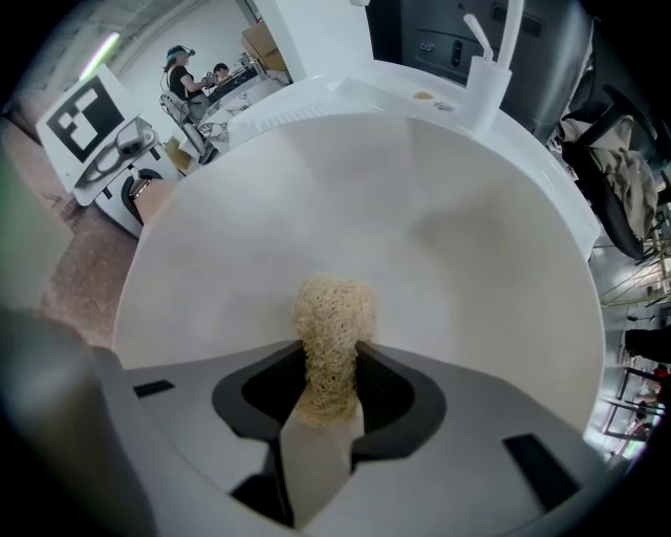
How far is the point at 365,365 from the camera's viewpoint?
0.260 feet

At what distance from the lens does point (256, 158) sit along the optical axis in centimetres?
12.1

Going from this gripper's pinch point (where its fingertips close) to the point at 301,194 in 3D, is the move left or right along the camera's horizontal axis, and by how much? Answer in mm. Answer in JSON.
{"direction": "left", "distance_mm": 24}

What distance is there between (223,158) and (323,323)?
0.159 meters

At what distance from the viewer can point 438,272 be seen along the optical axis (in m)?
0.123

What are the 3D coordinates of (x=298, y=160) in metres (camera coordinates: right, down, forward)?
(-0.033, -0.098, 0.133)

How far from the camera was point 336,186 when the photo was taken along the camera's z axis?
5.63 inches

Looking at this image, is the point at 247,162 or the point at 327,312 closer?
the point at 327,312

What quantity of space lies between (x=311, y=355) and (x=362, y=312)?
4.0 centimetres

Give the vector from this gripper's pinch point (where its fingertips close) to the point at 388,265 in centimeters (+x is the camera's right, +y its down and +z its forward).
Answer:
(5.5, -5.2, 2.8)

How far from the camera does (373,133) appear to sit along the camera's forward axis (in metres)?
0.110

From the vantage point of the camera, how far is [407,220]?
0.136 meters

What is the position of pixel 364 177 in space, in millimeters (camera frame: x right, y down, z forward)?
(29, -81, 135)

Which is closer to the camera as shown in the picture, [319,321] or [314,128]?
[319,321]

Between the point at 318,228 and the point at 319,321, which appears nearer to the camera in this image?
the point at 319,321

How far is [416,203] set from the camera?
0.132 metres

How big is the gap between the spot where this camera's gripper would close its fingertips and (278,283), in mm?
75

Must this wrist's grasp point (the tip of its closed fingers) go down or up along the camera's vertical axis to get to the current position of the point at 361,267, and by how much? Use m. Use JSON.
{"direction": "up", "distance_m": 0.050}

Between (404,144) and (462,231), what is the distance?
0.094 metres

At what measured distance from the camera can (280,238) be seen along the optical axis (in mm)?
156

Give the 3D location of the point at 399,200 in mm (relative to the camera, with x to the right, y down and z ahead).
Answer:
(62, -60, 136)

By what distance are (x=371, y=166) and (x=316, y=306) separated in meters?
0.128

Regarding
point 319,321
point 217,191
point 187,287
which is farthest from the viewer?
point 187,287

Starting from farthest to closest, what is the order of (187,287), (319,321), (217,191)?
(187,287)
(217,191)
(319,321)

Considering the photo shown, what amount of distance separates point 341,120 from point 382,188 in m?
0.071

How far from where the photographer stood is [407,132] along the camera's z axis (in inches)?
3.96

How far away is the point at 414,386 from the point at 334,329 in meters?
0.051
